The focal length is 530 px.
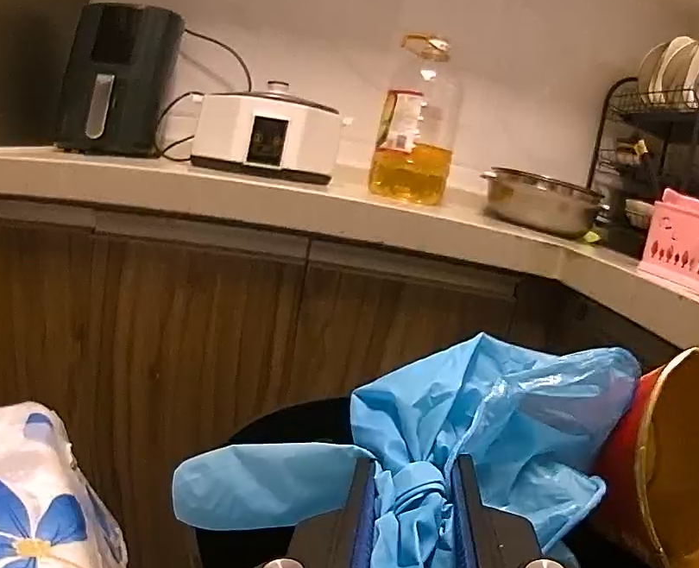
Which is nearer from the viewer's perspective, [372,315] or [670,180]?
[372,315]

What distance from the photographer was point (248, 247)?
26.18 inches

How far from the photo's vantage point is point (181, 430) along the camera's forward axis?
708 mm

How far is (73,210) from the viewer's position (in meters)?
0.63

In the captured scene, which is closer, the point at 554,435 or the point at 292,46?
the point at 554,435

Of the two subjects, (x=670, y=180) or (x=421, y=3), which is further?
(x=421, y=3)

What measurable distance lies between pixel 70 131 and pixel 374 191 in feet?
1.98

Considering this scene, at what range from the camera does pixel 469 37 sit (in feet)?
3.77

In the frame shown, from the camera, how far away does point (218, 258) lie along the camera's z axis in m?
0.66

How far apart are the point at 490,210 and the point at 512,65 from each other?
1.297ft

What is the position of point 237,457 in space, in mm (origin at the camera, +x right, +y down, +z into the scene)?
(-31, 46, 134)

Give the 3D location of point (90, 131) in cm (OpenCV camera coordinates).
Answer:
(-47.0, -28.2, 84.1)

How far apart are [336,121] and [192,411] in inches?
21.94

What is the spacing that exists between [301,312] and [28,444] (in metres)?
0.43

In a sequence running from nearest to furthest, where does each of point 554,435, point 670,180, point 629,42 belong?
1. point 554,435
2. point 670,180
3. point 629,42

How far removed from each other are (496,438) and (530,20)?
130.5cm

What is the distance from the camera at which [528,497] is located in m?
0.12

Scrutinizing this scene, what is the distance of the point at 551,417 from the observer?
12.5cm

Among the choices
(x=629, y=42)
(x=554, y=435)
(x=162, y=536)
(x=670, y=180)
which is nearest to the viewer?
(x=554, y=435)

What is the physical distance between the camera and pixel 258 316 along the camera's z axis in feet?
2.25

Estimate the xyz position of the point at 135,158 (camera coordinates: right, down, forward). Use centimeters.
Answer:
(-39.8, -23.8, 90.3)

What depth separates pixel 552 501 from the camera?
115 millimetres

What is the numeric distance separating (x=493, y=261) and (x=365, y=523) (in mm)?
618
